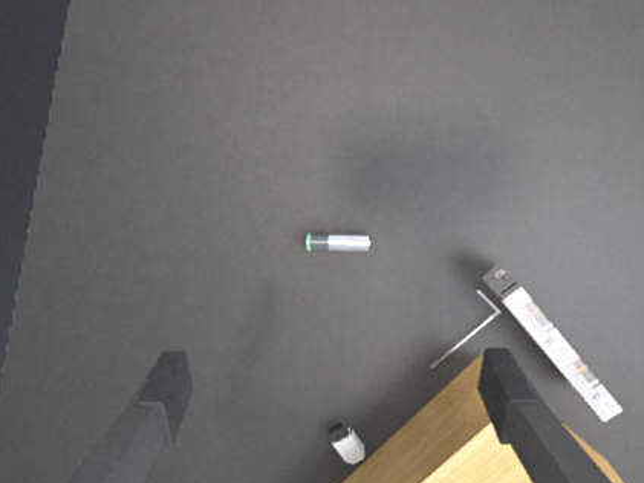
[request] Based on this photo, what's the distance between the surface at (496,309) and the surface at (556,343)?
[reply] approx. 6 centimeters
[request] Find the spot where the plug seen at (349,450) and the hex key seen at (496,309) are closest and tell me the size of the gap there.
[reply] approx. 9 centimeters
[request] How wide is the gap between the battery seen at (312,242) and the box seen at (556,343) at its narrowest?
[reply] approx. 10 centimeters
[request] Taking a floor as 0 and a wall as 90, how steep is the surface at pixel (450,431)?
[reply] approx. 90 degrees
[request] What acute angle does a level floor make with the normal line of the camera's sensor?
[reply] approx. 75 degrees
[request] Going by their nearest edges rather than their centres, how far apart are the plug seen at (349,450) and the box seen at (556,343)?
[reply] approx. 18 centimeters
